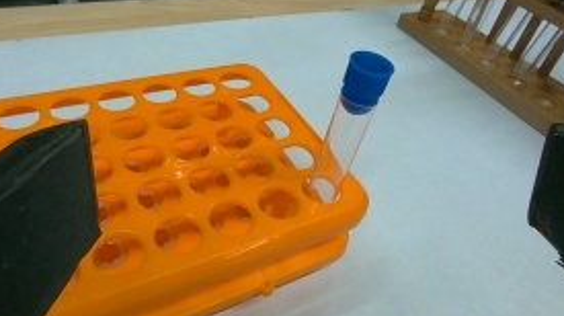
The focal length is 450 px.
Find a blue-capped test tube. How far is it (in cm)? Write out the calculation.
Position in the image: (372, 68)
Edges: (331, 119), (363, 133)
Apparent size = sqrt((363 - 331)^2 + (133 - 119)^2) = 35 px
Physical size: about 1.3 cm
Distance from the camera = focal length * physical size / apparent size = 450 * 1.3 / 35 = 16.7 cm
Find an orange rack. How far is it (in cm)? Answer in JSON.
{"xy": [218, 228], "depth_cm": 17.9}
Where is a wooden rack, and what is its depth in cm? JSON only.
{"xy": [546, 103], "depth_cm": 36.8}
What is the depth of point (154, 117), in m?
0.22
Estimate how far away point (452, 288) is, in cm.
22.8
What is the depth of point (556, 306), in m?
0.23
